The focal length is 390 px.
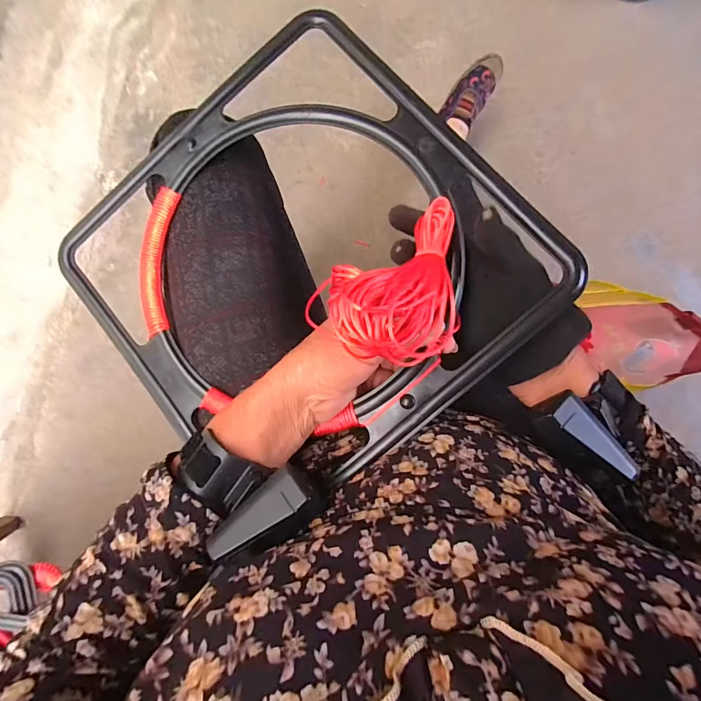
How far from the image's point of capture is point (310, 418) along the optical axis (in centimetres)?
27.6

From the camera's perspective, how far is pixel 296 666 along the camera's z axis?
0.492ft

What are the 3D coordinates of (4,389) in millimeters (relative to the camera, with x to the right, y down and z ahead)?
(-771, 87, 864)

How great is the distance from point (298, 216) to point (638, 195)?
2.904 feet

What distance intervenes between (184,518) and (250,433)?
64mm

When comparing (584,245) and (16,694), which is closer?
(16,694)

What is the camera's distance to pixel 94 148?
0.90 metres

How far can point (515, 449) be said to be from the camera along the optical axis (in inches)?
10.34

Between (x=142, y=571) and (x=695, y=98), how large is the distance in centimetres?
147.6

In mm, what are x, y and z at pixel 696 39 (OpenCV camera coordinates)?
(904, -812, 999)

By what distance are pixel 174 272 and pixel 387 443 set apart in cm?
23.1

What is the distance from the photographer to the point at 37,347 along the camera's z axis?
0.85 metres

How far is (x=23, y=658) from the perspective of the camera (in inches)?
8.71

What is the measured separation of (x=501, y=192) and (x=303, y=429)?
0.754 ft

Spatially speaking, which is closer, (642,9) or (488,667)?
(488,667)

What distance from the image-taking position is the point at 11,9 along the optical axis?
37.04 inches

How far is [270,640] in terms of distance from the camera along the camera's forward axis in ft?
0.52

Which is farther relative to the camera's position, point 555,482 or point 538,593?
point 555,482

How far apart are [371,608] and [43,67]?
132.9 cm

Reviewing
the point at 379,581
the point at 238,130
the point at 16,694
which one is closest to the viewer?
the point at 379,581

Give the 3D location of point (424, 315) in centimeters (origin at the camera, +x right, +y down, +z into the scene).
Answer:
(4.7, -2.2, 24.7)

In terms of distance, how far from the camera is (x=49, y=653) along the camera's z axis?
221mm

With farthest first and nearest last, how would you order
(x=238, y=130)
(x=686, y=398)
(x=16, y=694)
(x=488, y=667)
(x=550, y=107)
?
(x=550, y=107) > (x=686, y=398) > (x=238, y=130) > (x=16, y=694) > (x=488, y=667)
